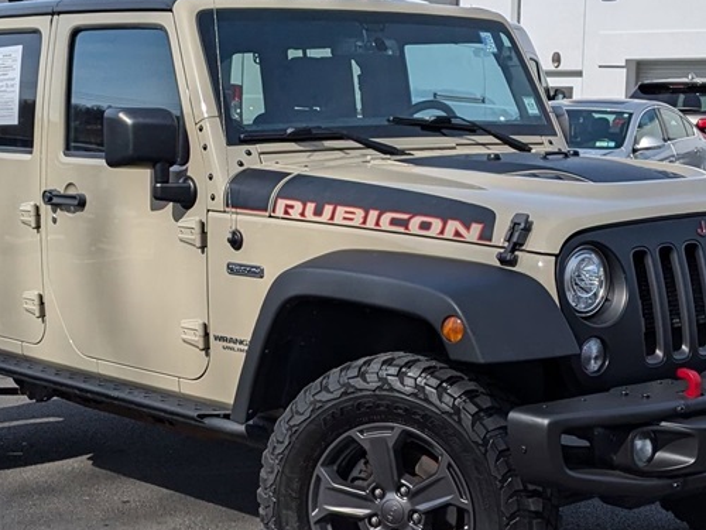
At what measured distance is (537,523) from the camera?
3.91m

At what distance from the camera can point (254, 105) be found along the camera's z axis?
4.97 m

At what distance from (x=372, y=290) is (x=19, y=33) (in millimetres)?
2320

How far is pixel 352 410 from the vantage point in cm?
416

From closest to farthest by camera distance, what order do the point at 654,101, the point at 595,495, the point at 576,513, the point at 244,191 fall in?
the point at 595,495 → the point at 244,191 → the point at 576,513 → the point at 654,101

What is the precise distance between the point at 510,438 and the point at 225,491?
7.97 ft

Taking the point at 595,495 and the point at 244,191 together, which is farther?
the point at 244,191

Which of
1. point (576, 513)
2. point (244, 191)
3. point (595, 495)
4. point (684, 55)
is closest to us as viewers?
point (595, 495)

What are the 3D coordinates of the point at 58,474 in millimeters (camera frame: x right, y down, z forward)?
(-1268, 901, 6283)

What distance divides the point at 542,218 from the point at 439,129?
4.42ft

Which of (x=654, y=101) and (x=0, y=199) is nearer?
(x=0, y=199)

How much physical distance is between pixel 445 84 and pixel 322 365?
1.35m

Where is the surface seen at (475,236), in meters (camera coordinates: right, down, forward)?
(0.35, -0.08, 4.11)

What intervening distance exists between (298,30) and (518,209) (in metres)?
1.46

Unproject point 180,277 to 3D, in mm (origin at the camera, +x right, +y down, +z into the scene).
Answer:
(-583, 44, 4925)

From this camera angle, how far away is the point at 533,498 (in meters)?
3.90

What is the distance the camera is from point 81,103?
5.41 m

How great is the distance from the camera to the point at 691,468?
383cm

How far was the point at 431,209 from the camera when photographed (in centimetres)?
424

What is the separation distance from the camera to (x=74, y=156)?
17.7 ft

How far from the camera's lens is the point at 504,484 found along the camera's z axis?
3887mm

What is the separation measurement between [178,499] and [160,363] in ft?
3.37
